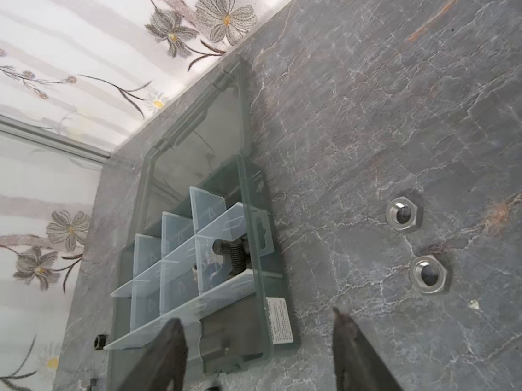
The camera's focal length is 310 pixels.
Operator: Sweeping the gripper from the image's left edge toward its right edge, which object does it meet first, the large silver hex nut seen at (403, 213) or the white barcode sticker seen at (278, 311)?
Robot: The white barcode sticker
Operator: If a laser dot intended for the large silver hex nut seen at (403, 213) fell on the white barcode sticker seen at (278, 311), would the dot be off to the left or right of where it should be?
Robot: Left
